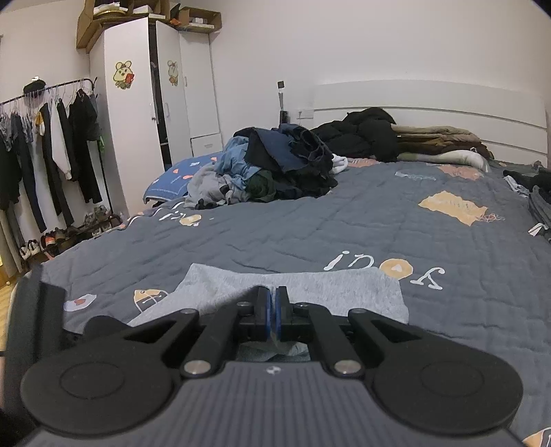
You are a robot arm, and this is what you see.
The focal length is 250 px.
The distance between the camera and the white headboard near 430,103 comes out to 1.2 m.
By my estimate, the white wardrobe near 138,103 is 1.6 m from the camera.
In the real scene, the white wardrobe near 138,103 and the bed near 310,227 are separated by 1.8 m, point to point.
